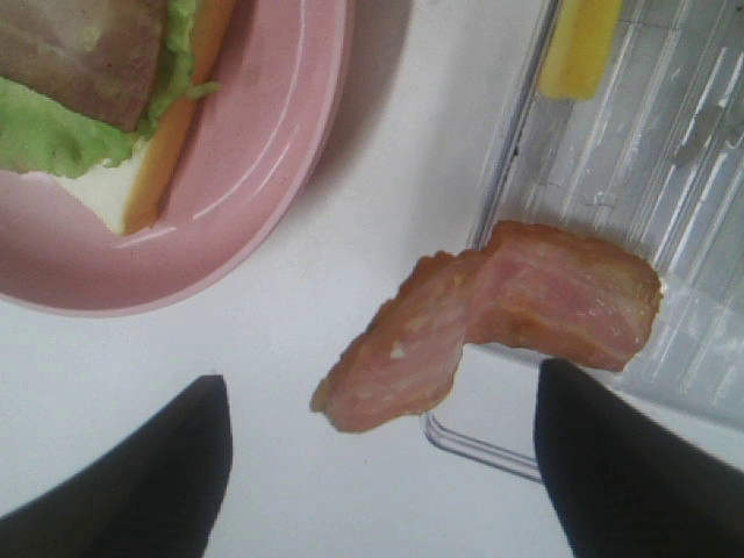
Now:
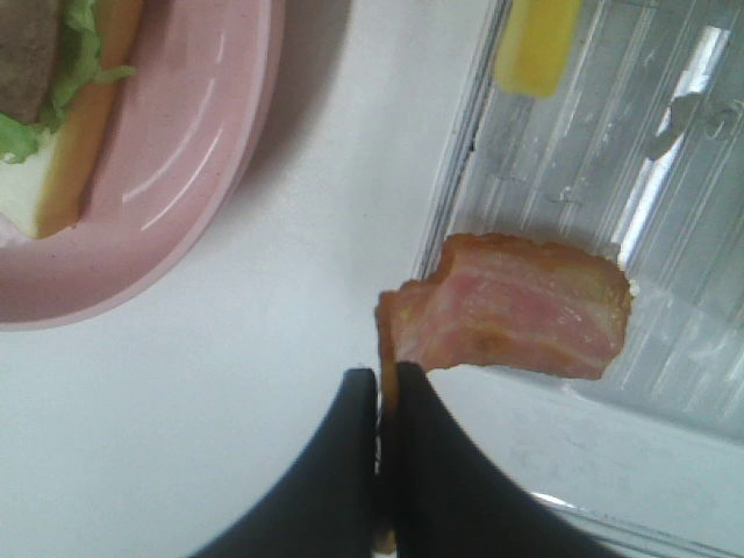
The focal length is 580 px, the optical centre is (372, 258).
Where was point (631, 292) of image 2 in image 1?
[661, 291]
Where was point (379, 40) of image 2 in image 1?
[431, 60]
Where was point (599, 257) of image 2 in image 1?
[634, 256]
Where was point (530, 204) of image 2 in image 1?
[566, 206]
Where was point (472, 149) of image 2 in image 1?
[516, 153]
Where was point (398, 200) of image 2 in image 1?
[444, 204]
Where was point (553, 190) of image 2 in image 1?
[588, 194]
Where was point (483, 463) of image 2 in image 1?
on the gripper
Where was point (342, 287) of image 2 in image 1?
[390, 284]
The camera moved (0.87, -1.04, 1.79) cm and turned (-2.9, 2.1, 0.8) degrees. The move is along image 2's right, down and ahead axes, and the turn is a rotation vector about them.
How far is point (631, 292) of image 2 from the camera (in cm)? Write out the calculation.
Same point in image 1: (661, 291)
Lens distortion: small
With the camera's turn undone = (661, 291) rotated by (2.9, -2.1, -0.8) degrees = (635, 257)
Parallax in y = 257 − 292 = -35 px
Pixels from centre = 257 − 258 = -1 px
Depth = (focal length × move down − pixels from centre × move ahead) / parallax = (580 × (-1.04) − (-1) × 1.79) / (-35) = (-603.2 − (-1.79)) / (-35) = -601.41 / (-35) = 17.2 cm
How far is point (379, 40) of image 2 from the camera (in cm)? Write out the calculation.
Same point in image 1: (431, 60)
Lens distortion: small
With the camera's turn undone = (431, 60) rotated by (2.9, -2.1, -0.8) degrees = (407, 27)
Parallax in x = 407 − 379 = 28 px
Pixels from centre = 407 − 372 = 35 px
Depth = (focal length × move right − pixels from centre × move ahead) / parallax = (580 × 0.87 − 35 × 1.79) / 28 = (504.6 − 62.65) / 28 = 441.95 / 28 = 15.8 cm
